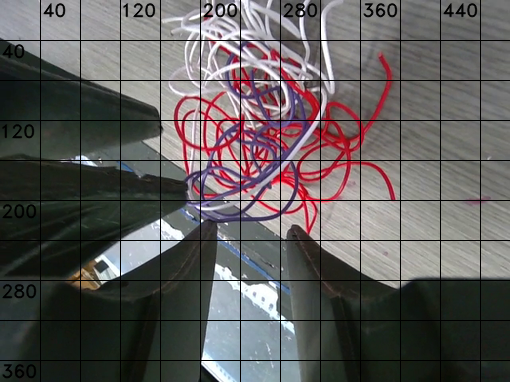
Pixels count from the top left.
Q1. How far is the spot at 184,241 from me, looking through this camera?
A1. 11.2cm.

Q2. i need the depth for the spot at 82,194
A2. 9.6cm.

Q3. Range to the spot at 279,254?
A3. 26.9cm.

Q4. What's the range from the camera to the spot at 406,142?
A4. 14.9cm.

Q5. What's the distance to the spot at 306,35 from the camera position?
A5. 15.1cm.

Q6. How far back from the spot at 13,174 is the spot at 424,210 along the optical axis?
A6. 7.9cm.

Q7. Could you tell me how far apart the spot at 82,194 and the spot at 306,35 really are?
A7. 12.3cm.

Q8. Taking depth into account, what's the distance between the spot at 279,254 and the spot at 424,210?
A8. 13.5cm.

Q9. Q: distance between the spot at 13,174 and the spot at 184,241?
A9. 5.4cm.

